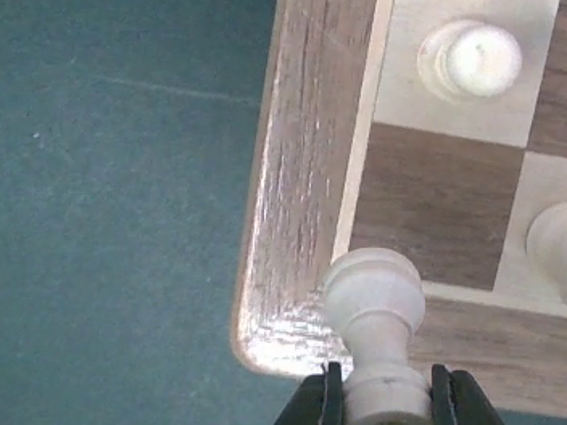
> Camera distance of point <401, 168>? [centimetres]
12cm.
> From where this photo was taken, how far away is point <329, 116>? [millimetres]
121mm.
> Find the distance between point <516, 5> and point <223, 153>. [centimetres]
7cm.
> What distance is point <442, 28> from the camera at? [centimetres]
11cm.
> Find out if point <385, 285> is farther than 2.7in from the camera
Yes.
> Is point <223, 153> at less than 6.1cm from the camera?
No.
